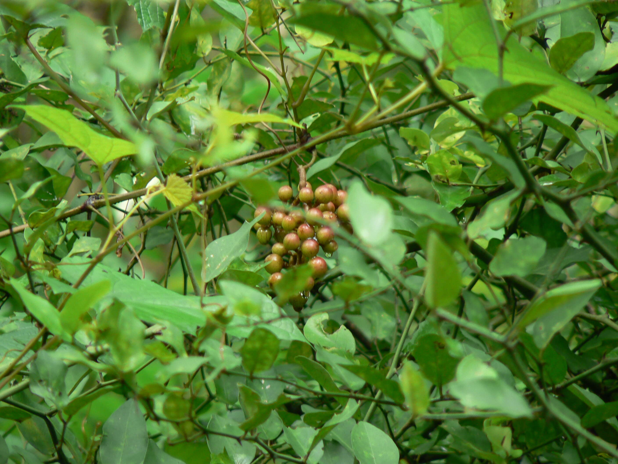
Operator: How far off is the grape-like fruit bunch at (301, 232) from the yellow-green leaf at (79, 134) in centimetres? A rough figure will do.
Robot: I get 20 centimetres.
Operator: Can you tell how far the spot at (149, 21) is from the camera in centimetres? A rough figure will do.
Robot: The camera is 67 centimetres from the spot at (149, 21).
Operator: The yellow-green leaf at (79, 134) — depth in centimetres? A rough figure will do.
Robot: Roughly 42 centimetres from the viewpoint.
Operator: What's the distance from my viewpoint to the spot at (363, 15) in centimetres? A rough figure will do.
Robot: That's 36 centimetres.
Operator: Which has the lower depth value, the grape-like fruit bunch or the spot at (154, 11)?
Robot: Should be the grape-like fruit bunch.
Operator: Distance between the spot at (154, 11) and the spot at (378, 32) please
[centimetres] A rough figure will do.
Robot: About 36 centimetres.
Operator: Report the depth value at the spot at (378, 32). [centimetres] A rough figure will do.
Robot: I'd say 37 centimetres.
Operator: What distance separates the spot at (363, 15) from the spot at (149, 21) in centimetres? A rough figure will do.
Robot: Around 36 centimetres.
